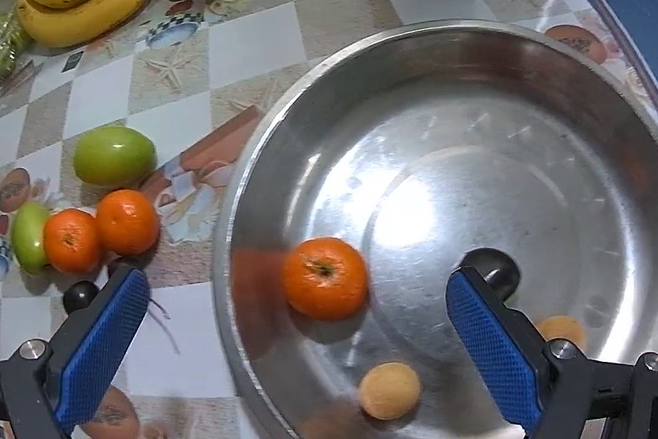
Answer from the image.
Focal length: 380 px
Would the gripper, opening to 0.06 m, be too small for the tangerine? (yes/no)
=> No.
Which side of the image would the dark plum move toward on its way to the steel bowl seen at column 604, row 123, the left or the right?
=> Right.
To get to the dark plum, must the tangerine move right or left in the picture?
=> Right.
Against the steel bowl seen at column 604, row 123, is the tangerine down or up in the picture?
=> Down.
